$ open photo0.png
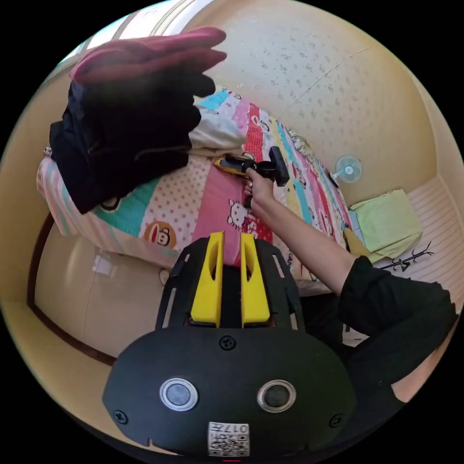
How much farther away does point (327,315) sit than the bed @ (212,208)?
196 mm
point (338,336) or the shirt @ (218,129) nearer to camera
The shirt @ (218,129)
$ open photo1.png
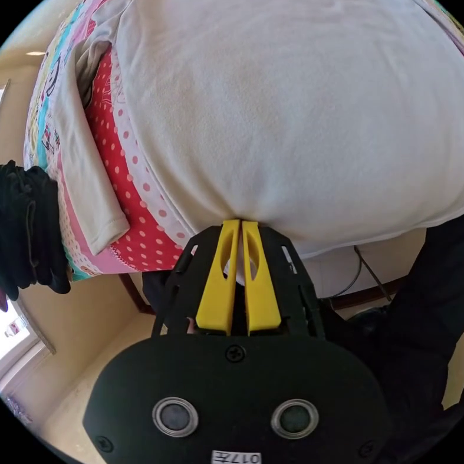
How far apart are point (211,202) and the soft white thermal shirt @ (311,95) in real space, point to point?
108 mm
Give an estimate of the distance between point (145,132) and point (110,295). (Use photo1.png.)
1422 mm
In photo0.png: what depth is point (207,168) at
345 mm
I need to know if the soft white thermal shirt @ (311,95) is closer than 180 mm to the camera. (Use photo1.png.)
Yes
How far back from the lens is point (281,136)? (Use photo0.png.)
906 mm
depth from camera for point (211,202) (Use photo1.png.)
131 mm
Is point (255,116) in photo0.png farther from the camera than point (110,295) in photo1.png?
No
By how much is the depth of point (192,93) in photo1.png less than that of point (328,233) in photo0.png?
568 mm
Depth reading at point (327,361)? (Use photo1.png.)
40 mm
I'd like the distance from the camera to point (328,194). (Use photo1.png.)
104 mm
